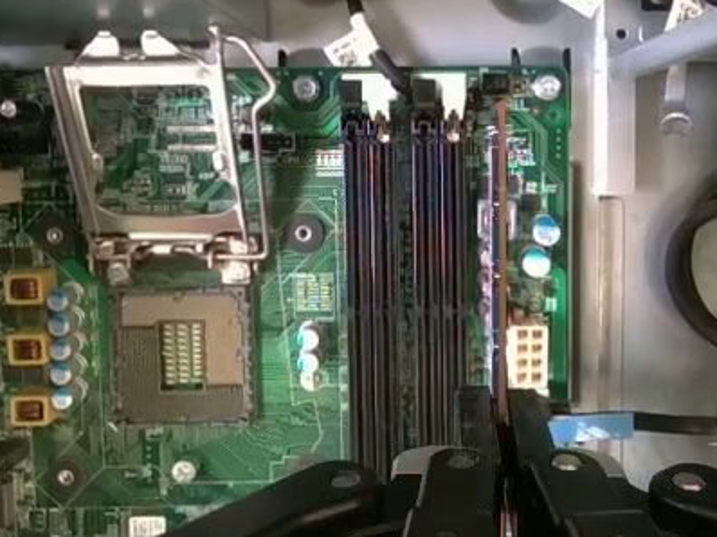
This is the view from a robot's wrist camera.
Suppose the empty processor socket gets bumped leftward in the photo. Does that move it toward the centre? no
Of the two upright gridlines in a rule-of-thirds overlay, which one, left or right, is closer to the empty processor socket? left
